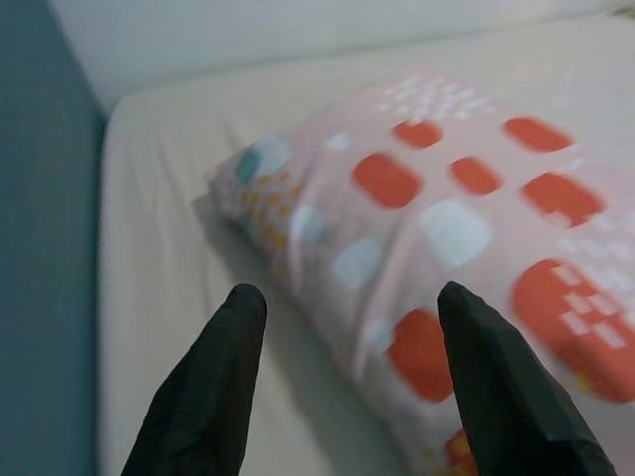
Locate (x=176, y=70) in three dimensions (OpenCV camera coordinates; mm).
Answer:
(-292, -338, 820)

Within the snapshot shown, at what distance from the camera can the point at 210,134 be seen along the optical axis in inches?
28.05

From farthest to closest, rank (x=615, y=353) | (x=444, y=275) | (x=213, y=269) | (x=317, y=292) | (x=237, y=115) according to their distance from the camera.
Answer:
(x=237, y=115) > (x=213, y=269) > (x=317, y=292) > (x=444, y=275) > (x=615, y=353)

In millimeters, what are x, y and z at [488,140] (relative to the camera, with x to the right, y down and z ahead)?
(159, -90, 375)

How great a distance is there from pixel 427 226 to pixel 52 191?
1.417 feet

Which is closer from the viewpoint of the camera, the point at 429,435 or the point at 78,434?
the point at 429,435

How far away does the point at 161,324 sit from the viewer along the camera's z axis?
44.4 centimetres

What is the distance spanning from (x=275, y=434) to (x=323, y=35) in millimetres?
788

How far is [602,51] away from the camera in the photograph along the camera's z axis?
86.9 centimetres

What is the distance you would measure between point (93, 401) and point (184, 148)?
1.388 ft

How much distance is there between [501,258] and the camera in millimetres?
283

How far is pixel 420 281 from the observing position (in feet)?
0.972

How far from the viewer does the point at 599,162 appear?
0.352 meters

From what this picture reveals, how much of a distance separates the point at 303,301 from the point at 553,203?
0.724 feet

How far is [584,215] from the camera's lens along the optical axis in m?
0.305

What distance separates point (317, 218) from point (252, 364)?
27.4 cm

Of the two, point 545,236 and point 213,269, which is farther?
point 213,269

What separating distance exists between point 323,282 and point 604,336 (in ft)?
0.641

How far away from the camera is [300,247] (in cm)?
36.1

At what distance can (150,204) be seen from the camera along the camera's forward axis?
58.4 centimetres

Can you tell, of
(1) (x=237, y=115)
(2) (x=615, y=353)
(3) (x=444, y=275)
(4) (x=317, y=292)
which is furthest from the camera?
(1) (x=237, y=115)

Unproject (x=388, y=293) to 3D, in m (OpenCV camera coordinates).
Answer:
(0.053, 0.043, 0.305)

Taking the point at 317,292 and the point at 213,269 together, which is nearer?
the point at 317,292
